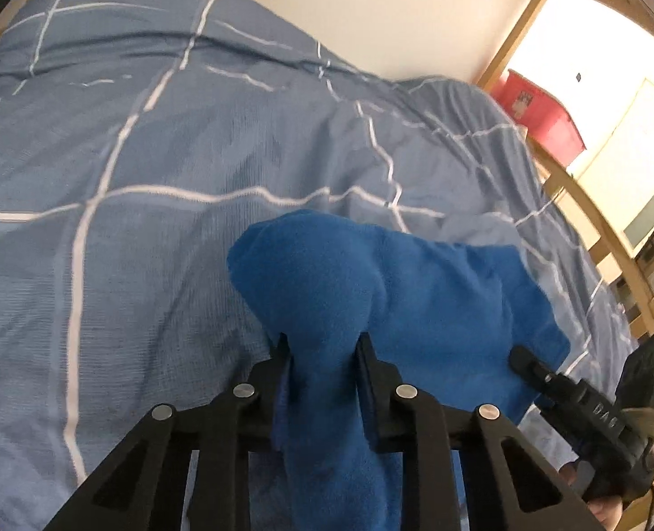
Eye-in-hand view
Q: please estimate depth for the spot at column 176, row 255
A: 6.4 inches
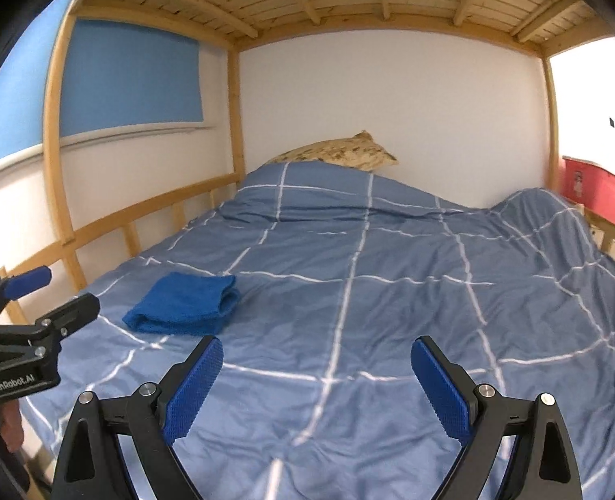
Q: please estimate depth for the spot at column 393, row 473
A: 7.0 inches
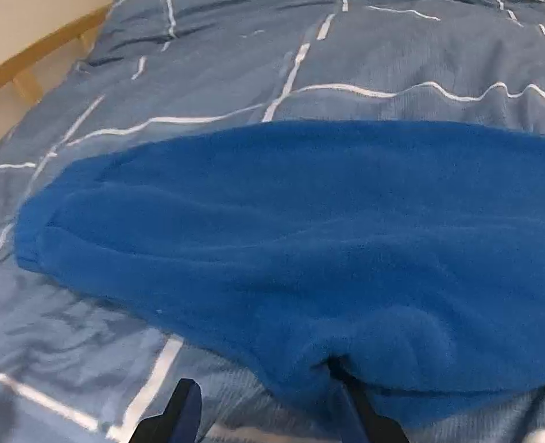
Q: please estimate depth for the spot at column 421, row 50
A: 12.1 inches
